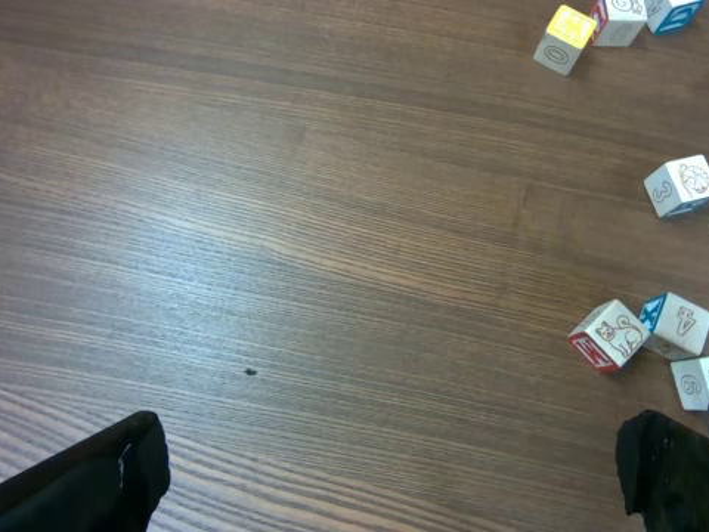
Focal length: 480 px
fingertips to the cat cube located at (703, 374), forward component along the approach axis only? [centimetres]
15.6 centimetres.

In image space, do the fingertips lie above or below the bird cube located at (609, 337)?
Below.

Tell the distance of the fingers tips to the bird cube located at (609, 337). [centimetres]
22.7 centimetres.

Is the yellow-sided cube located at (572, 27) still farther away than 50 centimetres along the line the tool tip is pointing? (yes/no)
No.

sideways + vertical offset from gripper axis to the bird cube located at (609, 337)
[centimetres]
Right 12.5 centimetres, down 9.0 centimetres.

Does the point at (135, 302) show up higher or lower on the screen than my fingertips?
Higher.

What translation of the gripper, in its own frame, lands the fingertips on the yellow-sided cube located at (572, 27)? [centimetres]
Right 12.5 centimetres, up 7.7 centimetres, forward 31.8 centimetres.

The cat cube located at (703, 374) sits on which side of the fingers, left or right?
Right.

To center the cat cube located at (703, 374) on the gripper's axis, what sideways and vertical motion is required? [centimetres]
Right 18.1 centimetres, down 10.9 centimetres.

